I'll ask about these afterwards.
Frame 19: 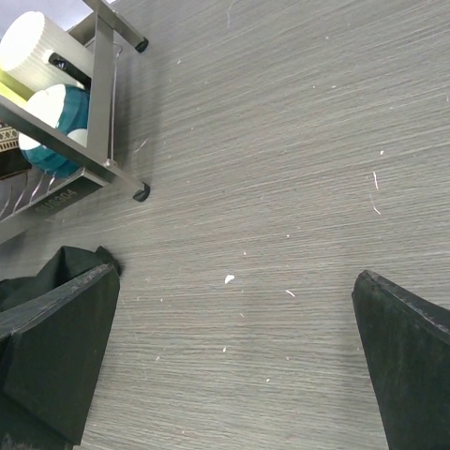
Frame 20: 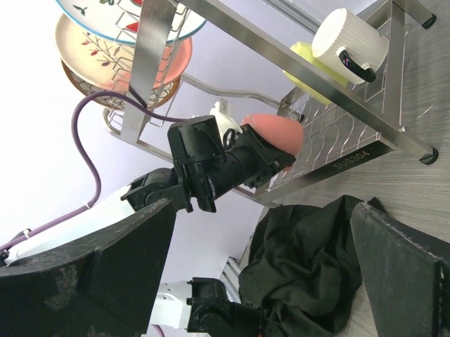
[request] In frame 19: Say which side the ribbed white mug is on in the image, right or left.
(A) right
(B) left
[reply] (B) left
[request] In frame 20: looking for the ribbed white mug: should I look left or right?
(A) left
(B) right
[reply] (B) right
